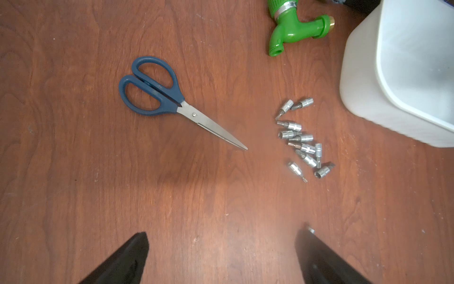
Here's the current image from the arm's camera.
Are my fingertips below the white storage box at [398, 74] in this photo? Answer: Yes.
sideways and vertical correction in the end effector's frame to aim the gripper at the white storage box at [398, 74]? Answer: Right 29.5 cm and up 6.8 cm.
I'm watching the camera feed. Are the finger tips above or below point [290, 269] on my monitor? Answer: Above.
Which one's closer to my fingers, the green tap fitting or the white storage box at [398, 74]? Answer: The green tap fitting.
